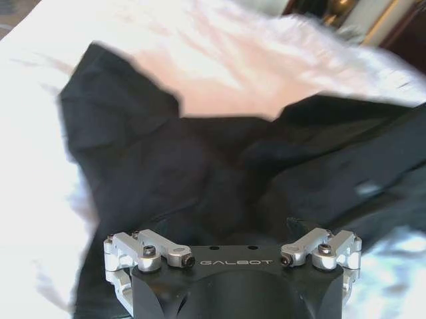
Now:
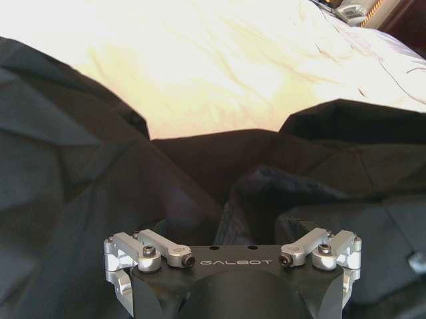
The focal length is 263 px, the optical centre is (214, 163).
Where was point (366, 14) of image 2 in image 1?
[366, 34]
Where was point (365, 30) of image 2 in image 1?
[363, 48]
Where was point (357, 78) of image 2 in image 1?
[350, 88]
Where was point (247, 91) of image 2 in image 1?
[251, 95]
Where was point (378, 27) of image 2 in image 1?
[378, 44]
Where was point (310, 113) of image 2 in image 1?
[299, 107]
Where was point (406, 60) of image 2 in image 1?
[401, 73]
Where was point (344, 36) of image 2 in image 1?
[341, 53]
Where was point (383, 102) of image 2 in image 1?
hidden
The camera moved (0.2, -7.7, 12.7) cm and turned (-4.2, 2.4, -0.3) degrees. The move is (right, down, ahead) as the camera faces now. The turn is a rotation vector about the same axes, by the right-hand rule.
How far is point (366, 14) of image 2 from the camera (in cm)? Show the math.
Same point in image 1: (366, 34)
Lens distortion: small
Without the rotation = (366, 34) rotated by (4.2, -2.4, 0.3) degrees = (358, 13)
Parallax in x = 358 - 366 = -8 px, too small to triangulate
Depth ≈ 210.4 cm
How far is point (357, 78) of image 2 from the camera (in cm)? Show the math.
Same point in image 1: (350, 88)
Lens distortion: small
Without the rotation = (350, 88) rotated by (4.2, -2.4, 0.3) degrees = (340, 69)
Parallax in x = 340 - 357 = -17 px
Pixels from centre = 340 - 214 = 126 px
Depth = (focal length * move right - pixels from centre * move ahead) / parallax = (263 * 0.2 - 126 * 12.7) / (-17) = (52.6 - 1600.2) / (-17) = -1547.6 / (-17) = 91.0 cm
